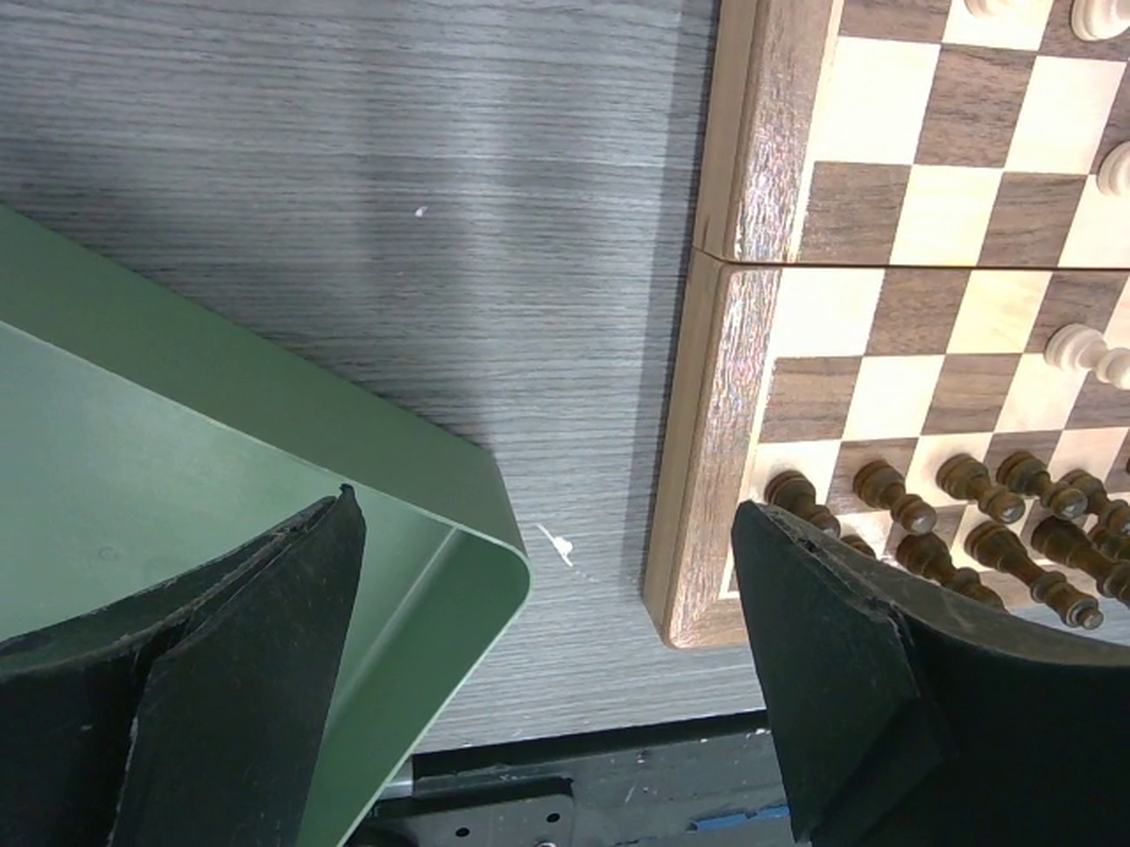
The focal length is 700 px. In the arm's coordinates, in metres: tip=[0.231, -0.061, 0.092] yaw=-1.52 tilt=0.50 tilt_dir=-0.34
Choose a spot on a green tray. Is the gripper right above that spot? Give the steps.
Green tray: pixel (166, 433)
Going straight down, the gripper lands at: (499, 384)
Error right in the picture: about -0.101 m
Error up in the picture: about -0.009 m
Picture right, in the arm's axes = (cos(yaw), sin(yaw)) = (cos(-1.52), sin(-1.52)) = (0.051, -0.999)
Picture up, in the arm's axes = (-sin(yaw), cos(yaw)) = (0.999, 0.051)
Move = error right * picture right + error up * picture up = -0.101 * (0.051, -0.999) + (-0.009) * (0.999, 0.051) = (-0.014, 0.100) m
New position = tip + move = (0.231, -0.061) + (-0.014, 0.100) = (0.217, 0.039) m
Length of the move = sqrt((-0.014)^2 + 0.100^2) = 0.101 m
Lined up (within 0.02 m)? 0.101 >= 0.02, so no
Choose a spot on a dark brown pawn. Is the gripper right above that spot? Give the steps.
Dark brown pawn: pixel (880, 486)
Going straight down, the gripper lands at: (499, 384)
Error right in the picture: about 0.122 m
Error up in the picture: about -0.033 m
Picture right, in the arm's axes = (cos(yaw), sin(yaw)) = (cos(-1.52), sin(-1.52)) = (0.051, -0.999)
Picture up, in the arm's axes = (-sin(yaw), cos(yaw)) = (0.999, 0.051)
Move = error right * picture right + error up * picture up = 0.122 * (0.051, -0.999) + (-0.033) * (0.999, 0.051) = (-0.027, -0.124) m
New position = tip + move = (0.231, -0.061) + (-0.027, -0.124) = (0.204, -0.185) m
Length of the move = sqrt((-0.027)^2 + (-0.124)^2) = 0.127 m
Lined up (within 0.02 m)? 0.127 >= 0.02, so no
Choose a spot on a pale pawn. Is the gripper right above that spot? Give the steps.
Pale pawn: pixel (1077, 348)
Going straight down, the gripper lands at: (499, 384)
Error right in the picture: about 0.183 m
Error up in the picture: about 0.013 m
Picture right, in the arm's axes = (cos(yaw), sin(yaw)) = (cos(-1.52), sin(-1.52)) = (0.051, -0.999)
Picture up, in the arm's axes = (-sin(yaw), cos(yaw)) = (0.999, 0.051)
Move = error right * picture right + error up * picture up = 0.183 * (0.051, -0.999) + 0.013 * (0.999, 0.051) = (0.022, -0.182) m
New position = tip + move = (0.231, -0.061) + (0.022, -0.182) = (0.253, -0.243) m
Length of the move = sqrt(0.022^2 + (-0.182)^2) = 0.183 m
Lined up (within 0.02 m)? 0.183 >= 0.02, so no
